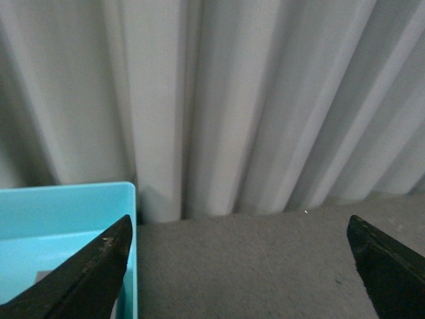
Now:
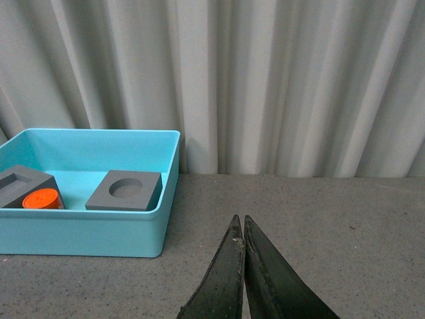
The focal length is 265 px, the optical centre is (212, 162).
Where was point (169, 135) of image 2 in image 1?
[119, 189]
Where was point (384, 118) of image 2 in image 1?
[359, 147]
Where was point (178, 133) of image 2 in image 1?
[131, 186]
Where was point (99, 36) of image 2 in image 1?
out of view
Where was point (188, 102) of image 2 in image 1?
[144, 148]
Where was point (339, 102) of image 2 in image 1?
[319, 134]
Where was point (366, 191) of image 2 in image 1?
[340, 225]
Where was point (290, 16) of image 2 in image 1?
[280, 40]
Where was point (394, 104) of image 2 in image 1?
[370, 134]
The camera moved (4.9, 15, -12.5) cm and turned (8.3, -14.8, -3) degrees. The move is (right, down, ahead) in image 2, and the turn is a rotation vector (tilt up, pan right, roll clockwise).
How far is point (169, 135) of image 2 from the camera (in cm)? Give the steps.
Same point in image 1: (119, 189)
Lens distortion: small
Corrected for the turn = (119, 189) rotated by (-8.3, 14.8, 3) degrees = (188, 223)
Shift in y = 223 − 135 = 88 px
Pixels from centre = 223 − 162 = 61 px
Depth = (focal length × move down − pixels from centre × move ahead) / shift = (265 × 15 − 61 × (-12.5)) / 88 = (3975 − (-762.5)) / 88 = 4737.5 / 88 = 53.8 cm
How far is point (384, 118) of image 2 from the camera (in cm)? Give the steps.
Same point in image 1: (359, 147)
Lens distortion: small
Corrected for the turn = (359, 147) rotated by (-8.3, 14.8, 3) degrees = (467, 198)
Shift in x = 467 − 384 = 83 px
Pixels from centre = 467 − 212 = 255 px
Depth = (focal length × move right − pixels from centre × move ahead) / shift = (265 × 4.9 − 255 × (-12.5)) / 83 = (1298.5 − (-3187.5)) / 83 = 4486 / 83 = 54.0 cm
